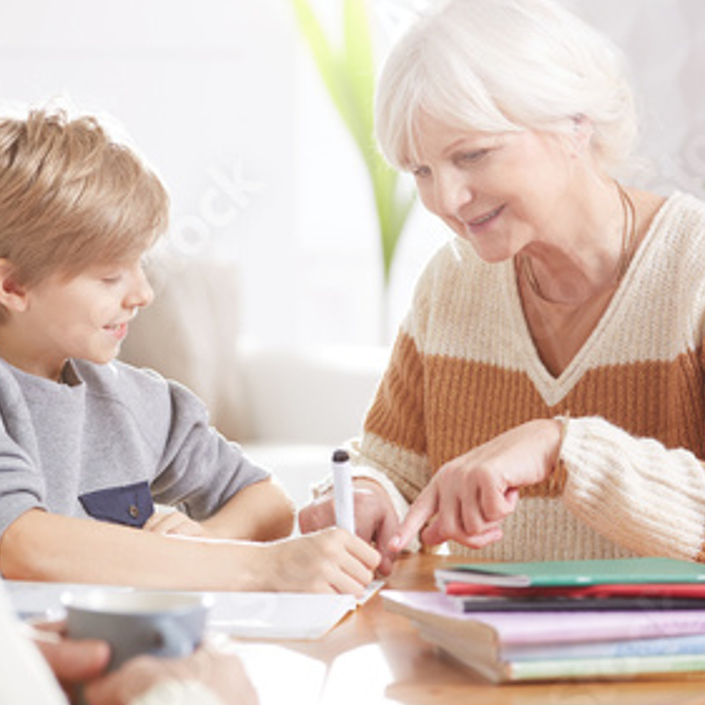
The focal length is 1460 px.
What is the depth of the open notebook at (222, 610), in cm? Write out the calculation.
Edge pixels: (9, 601), (366, 601)
Real size ≈ 30.2 cm
Size in the image = 366 - 9 = 357 px
Distance from the camera = focal length × real size / size in the image = 1460 × 30.2 / 357 = 123.5 cm
